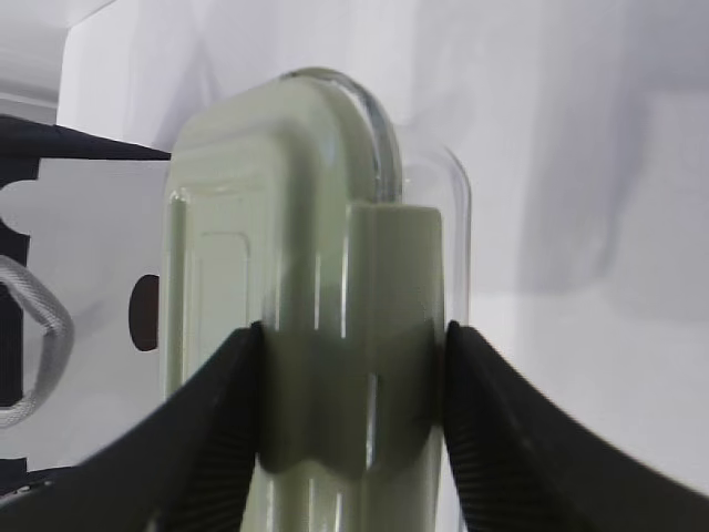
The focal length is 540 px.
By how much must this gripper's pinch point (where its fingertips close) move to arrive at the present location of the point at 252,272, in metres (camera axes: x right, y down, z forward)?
(-0.024, -0.019, 0.007)

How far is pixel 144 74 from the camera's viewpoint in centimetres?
59.1

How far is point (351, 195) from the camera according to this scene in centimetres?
11.0

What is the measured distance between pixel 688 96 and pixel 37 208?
36.3 centimetres

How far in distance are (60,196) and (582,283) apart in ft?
1.07

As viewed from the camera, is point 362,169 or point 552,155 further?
point 552,155

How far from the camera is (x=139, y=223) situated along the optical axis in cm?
41.1

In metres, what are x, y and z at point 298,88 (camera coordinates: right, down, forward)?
(-0.013, -0.036, 0.125)

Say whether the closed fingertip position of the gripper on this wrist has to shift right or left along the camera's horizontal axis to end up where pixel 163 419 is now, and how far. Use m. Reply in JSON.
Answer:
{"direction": "left", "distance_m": 0.027}

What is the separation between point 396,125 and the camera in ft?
1.05

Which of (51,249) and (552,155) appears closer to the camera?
(552,155)

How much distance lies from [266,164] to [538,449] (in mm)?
82

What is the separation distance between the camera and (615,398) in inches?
8.73

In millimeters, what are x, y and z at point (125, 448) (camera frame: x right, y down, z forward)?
(-31, 27, 73)

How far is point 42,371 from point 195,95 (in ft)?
0.90

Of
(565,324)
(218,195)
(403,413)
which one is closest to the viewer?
(403,413)

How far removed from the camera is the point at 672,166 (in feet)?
0.70

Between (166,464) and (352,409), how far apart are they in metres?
0.04

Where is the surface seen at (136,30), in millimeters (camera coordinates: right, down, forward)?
(-247, -241, 614)

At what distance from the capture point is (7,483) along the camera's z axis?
0.32m

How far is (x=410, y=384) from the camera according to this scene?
0.11 metres

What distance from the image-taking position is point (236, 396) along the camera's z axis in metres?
0.09

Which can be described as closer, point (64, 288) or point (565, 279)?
point (565, 279)

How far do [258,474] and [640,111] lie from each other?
201 mm

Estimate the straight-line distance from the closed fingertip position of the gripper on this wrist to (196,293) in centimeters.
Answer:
5.7

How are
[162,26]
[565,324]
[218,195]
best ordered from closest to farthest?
[218,195] → [565,324] → [162,26]

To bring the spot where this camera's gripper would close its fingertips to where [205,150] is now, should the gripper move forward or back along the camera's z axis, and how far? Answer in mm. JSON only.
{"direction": "forward", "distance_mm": 31}
